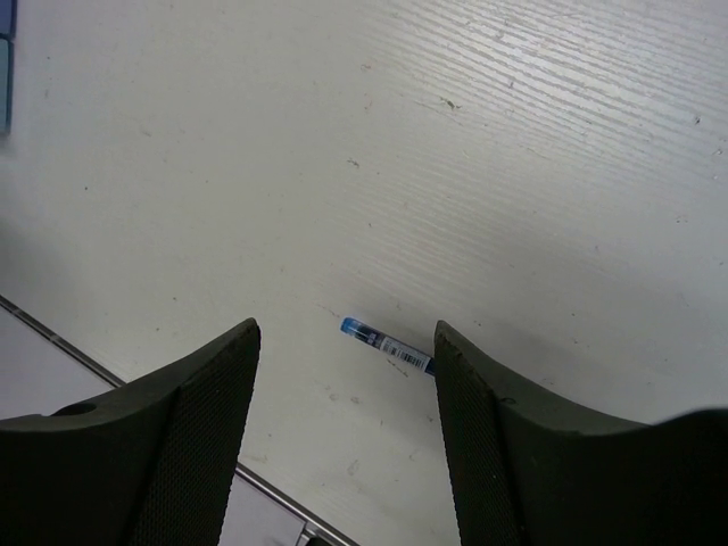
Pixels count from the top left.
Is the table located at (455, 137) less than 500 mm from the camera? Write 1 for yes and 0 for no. 1
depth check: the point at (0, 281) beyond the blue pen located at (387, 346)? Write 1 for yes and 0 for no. 1
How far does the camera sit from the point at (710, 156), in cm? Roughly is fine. Approximately 19 cm.
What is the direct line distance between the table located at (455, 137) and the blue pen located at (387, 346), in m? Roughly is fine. Somewhere around 0.12 m.
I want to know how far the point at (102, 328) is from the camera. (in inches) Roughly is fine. Depth: 15 in.
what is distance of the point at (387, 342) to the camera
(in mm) Around 266 mm.
